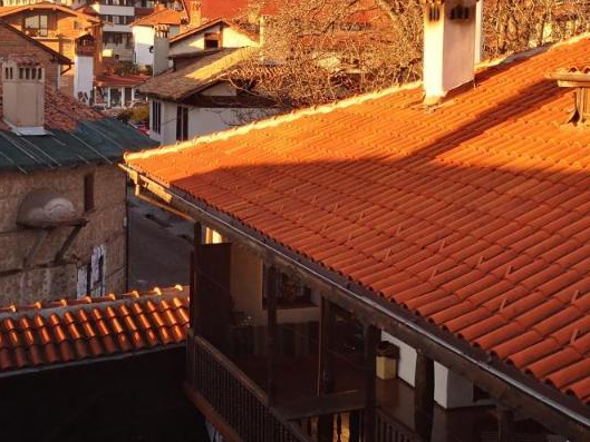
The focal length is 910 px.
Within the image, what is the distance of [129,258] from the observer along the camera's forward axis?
26.5 metres

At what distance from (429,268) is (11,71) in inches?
644

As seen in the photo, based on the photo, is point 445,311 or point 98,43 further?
point 98,43

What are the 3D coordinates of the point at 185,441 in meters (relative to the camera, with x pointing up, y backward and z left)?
(-2.84, -12.22, 1.42)

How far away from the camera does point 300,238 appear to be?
23.5 feet

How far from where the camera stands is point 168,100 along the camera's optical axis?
31.1 meters

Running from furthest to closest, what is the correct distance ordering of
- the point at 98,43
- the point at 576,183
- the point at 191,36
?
the point at 98,43
the point at 191,36
the point at 576,183

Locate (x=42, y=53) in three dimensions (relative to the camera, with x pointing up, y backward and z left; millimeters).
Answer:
(7341, -39440, 11048)

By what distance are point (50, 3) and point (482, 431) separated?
6605 centimetres

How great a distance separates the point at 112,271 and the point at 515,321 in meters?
17.8

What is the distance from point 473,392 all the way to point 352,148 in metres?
2.73

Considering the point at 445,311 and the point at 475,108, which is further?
the point at 475,108

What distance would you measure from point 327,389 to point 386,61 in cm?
1208

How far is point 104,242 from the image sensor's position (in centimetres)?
2112

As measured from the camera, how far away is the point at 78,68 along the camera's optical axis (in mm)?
45712

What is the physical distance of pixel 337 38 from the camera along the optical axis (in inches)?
833

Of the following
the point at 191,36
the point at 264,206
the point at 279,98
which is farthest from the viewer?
the point at 191,36

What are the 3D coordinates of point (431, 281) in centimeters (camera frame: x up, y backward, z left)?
(-37, -578, -86)

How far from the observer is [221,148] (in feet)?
36.8

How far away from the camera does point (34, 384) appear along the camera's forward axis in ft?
35.6

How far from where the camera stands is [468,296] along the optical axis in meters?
5.41

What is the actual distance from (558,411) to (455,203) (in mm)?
2953

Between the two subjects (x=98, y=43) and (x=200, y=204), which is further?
(x=98, y=43)
